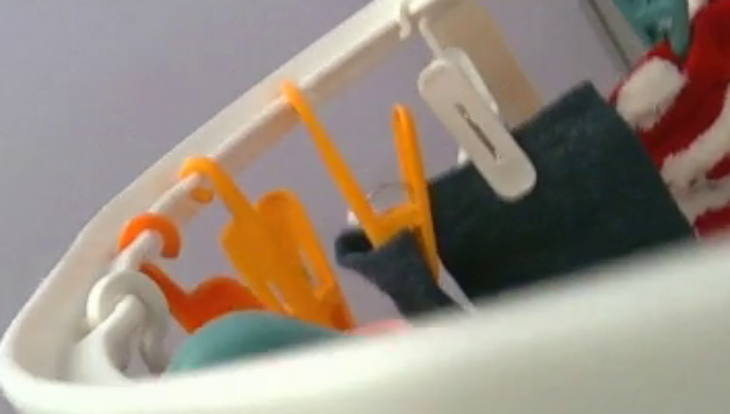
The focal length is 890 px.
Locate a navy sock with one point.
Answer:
[537, 209]

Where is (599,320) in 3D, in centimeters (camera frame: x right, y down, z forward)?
(1.4, 0.7, 5.3)

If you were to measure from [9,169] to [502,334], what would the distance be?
518 millimetres

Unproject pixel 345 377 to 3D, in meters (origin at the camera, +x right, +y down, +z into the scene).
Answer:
(-0.001, 0.012, 0.062)

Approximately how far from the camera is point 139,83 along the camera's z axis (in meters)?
0.550

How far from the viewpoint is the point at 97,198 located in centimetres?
54.7

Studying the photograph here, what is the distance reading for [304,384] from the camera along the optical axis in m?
0.064

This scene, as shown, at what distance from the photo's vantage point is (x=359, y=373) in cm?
6.1

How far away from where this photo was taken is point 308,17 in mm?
592

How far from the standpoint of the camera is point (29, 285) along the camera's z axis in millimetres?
535

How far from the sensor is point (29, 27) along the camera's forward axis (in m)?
0.520

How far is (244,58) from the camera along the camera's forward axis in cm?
57.7
